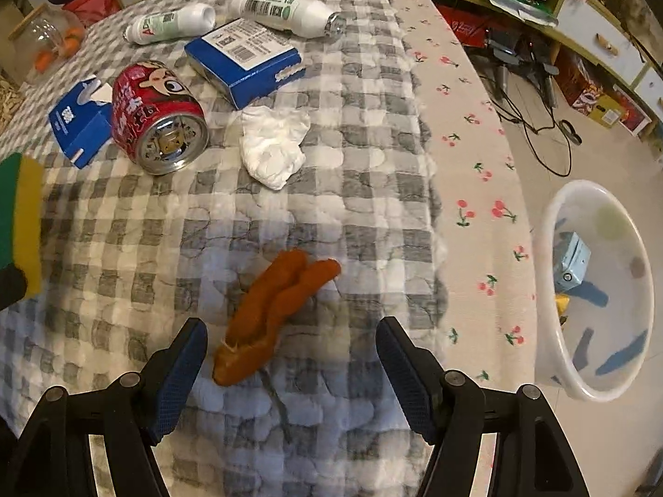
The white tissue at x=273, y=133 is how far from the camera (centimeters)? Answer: 14.5 cm
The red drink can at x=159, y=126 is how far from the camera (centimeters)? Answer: 13.3 cm
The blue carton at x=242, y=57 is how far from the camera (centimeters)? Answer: 16.4 cm
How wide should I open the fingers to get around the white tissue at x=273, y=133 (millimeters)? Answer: 33 mm
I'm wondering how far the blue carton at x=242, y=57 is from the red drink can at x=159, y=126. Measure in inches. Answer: 3.2 in
